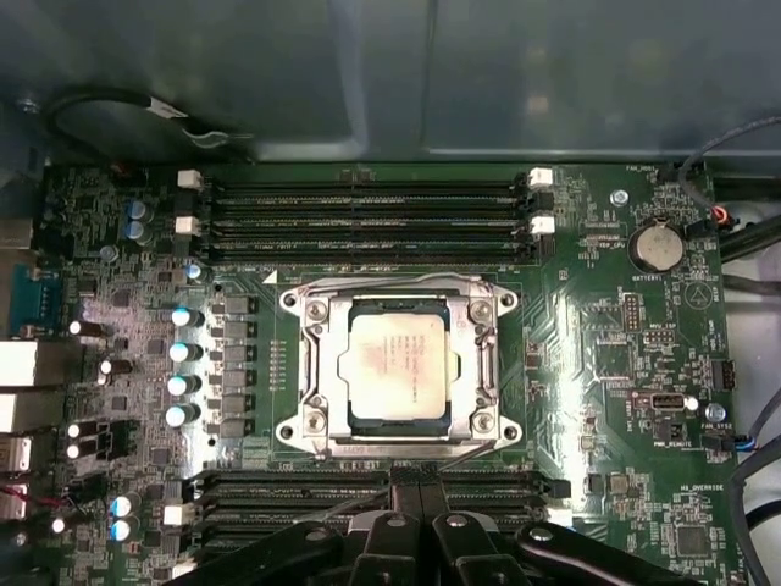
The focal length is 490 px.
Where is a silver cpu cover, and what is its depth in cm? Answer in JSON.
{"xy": [399, 353], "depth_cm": 20.0}
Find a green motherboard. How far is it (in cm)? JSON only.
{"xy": [616, 379], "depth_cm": 20.6}
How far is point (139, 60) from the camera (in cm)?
15.0
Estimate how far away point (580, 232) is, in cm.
21.5
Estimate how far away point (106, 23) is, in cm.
13.3
